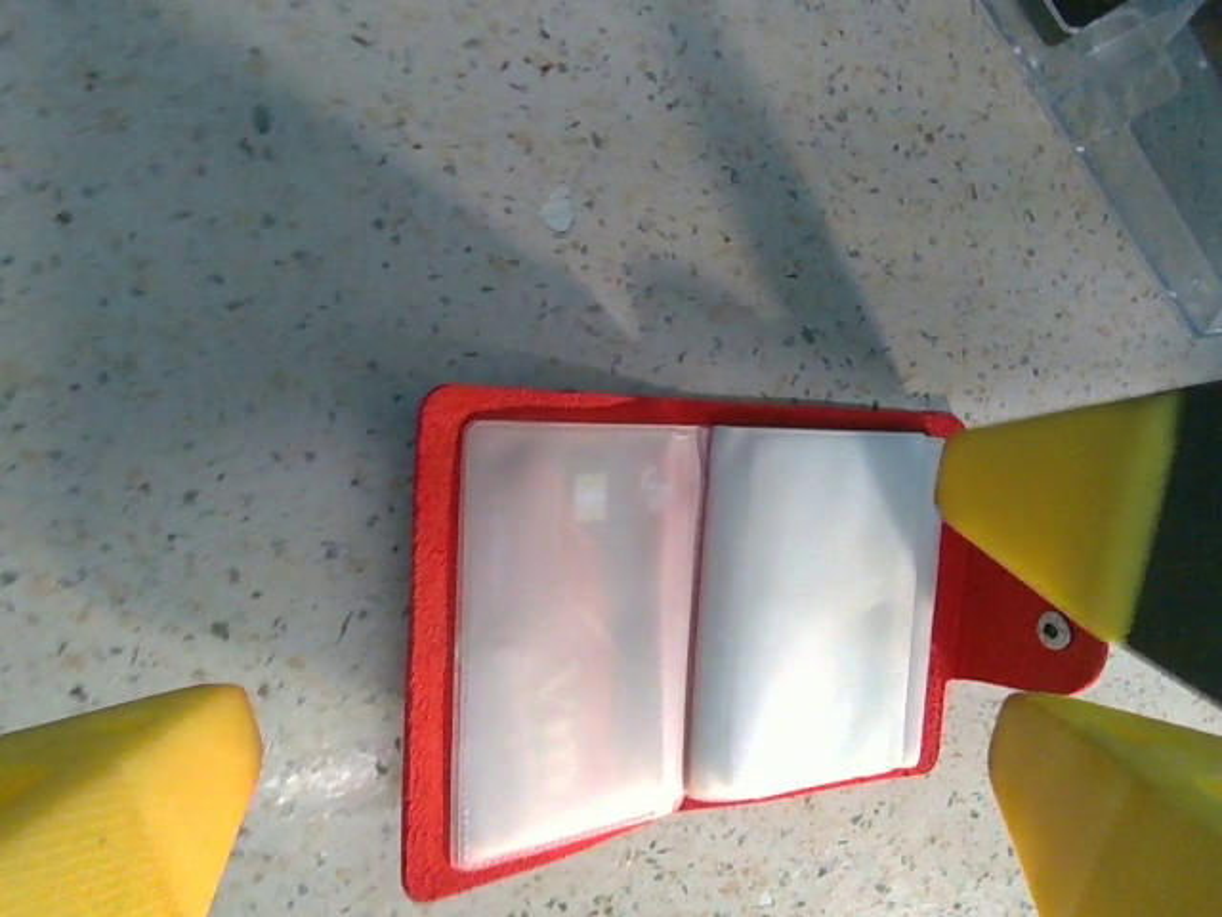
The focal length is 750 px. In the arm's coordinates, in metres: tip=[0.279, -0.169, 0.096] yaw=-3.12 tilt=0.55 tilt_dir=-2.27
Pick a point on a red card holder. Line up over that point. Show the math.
Red card holder: pixel (986, 616)
Going straight down, the gripper lands at: (499, 596)
Error right in the picture ≈ 0.137 m
Error up in the picture ≈ -0.018 m
Picture right, in the arm's axes = (cos(yaw), sin(yaw)) = (cos(-3.12), sin(-3.12)) = (-1.000, -0.022)
Picture up, in the arm's axes = (-sin(yaw), cos(yaw)) = (0.022, -1.000)
Move = error right · picture right + error up · picture up = 0.137 · (-1.000, -0.022) + (-0.018) · (0.022, -1.000) = (-0.137, 0.015) m
Target = tip + move = (0.279, -0.169) + (-0.137, 0.015) = (0.142, -0.154) m
Distance to move = √((-0.137)² + 0.015²) = 0.138 m
Lined up already (within 0.02 m)? 0.138 ≥ 0.02, so no
